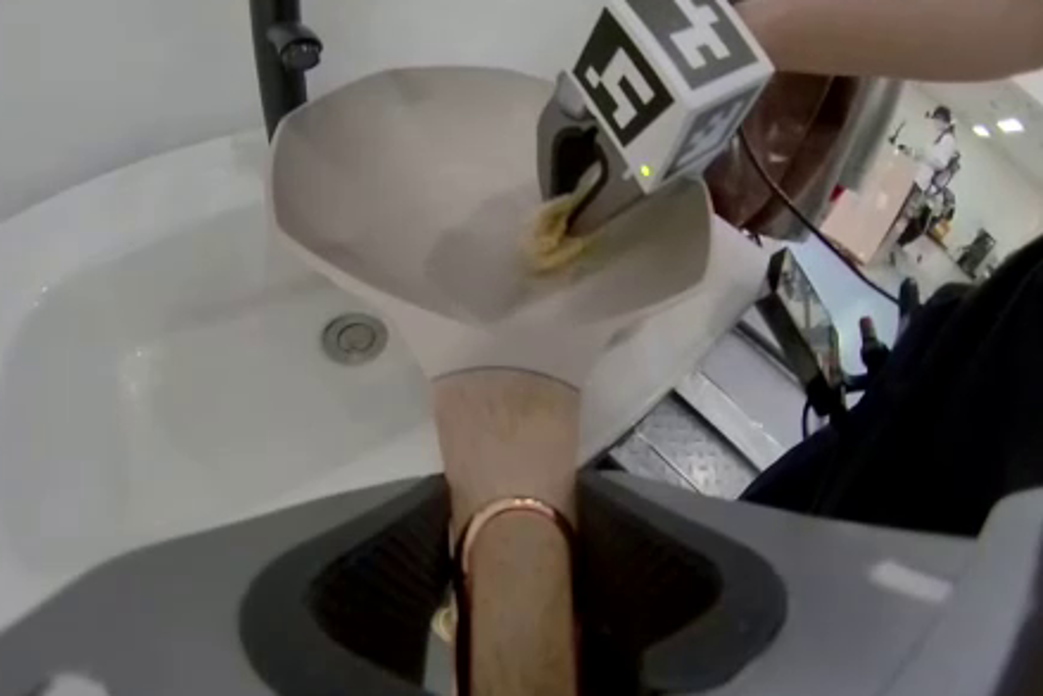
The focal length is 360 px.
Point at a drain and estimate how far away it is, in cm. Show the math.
Location: (357, 336)
Edge pixels: (321, 339), (386, 339)
Size in pixels = 386 − 321 = 65 px
True size ≈ 6.1 cm
Depth = focal length × true size / size in pixels = 360 × 6.1 / 65 = 33.8 cm
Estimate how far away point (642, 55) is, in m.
0.124
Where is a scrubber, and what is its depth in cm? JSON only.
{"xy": [550, 226], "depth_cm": 28.2}
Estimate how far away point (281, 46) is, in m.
0.174
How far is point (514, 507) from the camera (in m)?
0.085
